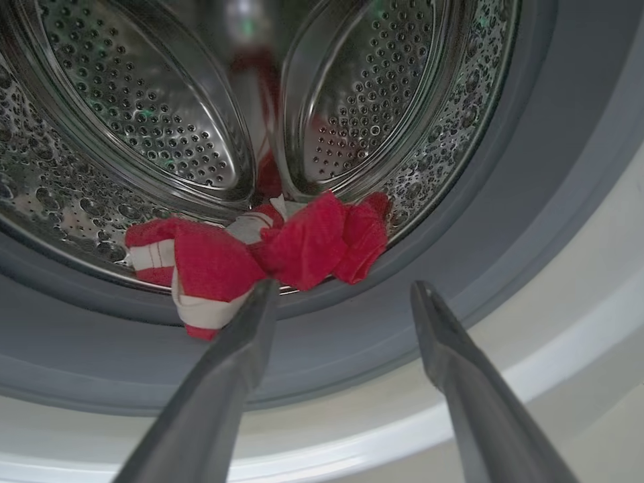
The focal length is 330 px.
The z-distance from the camera to the surface at 441,251 is 16cm.
The z-distance from the camera to the surface at 558,331 is 17cm.
The z-distance from the camera to the surface at 3,369 is 14cm.
